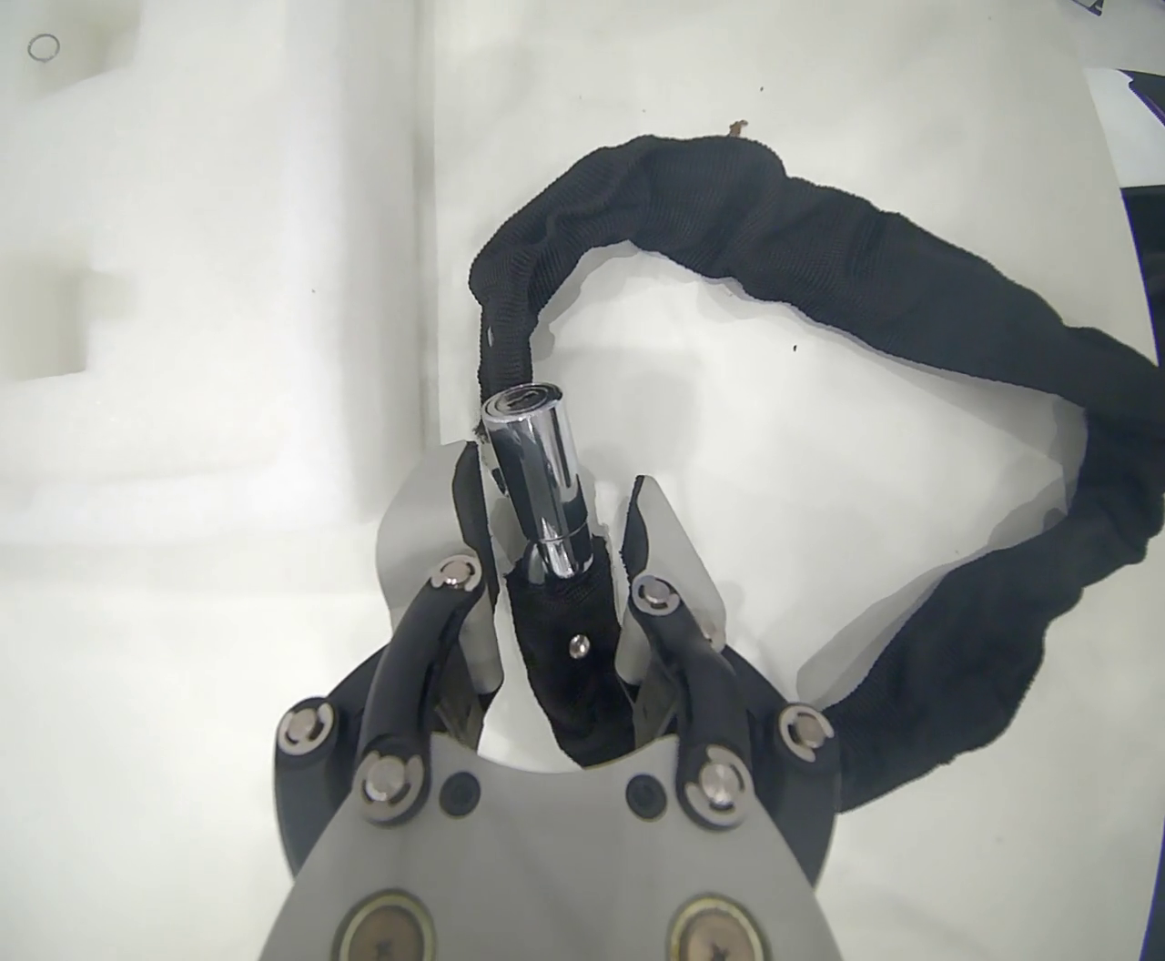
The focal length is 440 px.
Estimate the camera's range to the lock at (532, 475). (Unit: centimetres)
9.6 cm
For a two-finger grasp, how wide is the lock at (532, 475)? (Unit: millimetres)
17 mm
